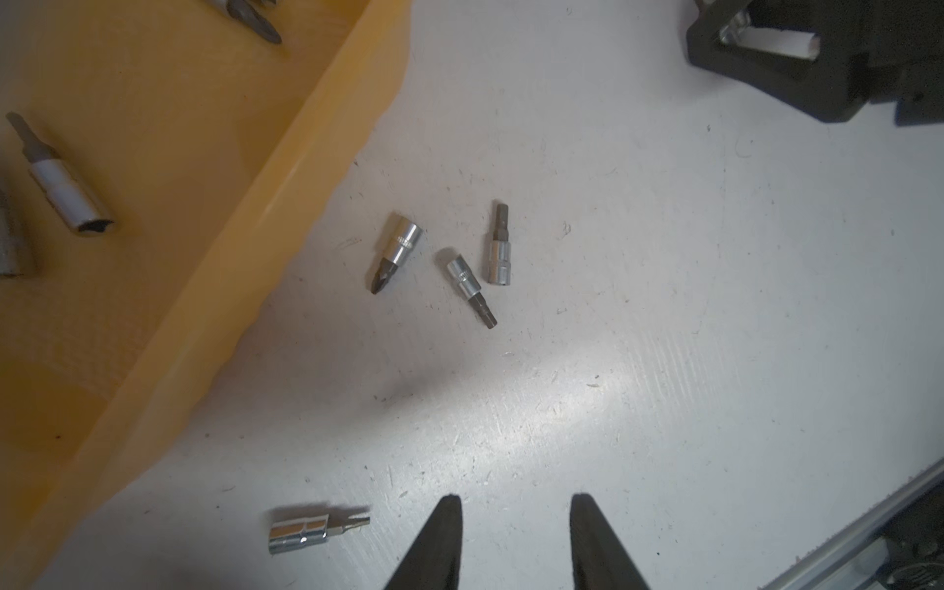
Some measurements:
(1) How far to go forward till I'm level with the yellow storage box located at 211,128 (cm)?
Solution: 8.2
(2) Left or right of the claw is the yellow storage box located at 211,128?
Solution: left
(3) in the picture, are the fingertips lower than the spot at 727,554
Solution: no
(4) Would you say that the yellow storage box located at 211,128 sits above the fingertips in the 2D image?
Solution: yes
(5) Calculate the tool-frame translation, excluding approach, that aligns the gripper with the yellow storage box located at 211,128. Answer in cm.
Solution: 10.8 left, 8.8 up
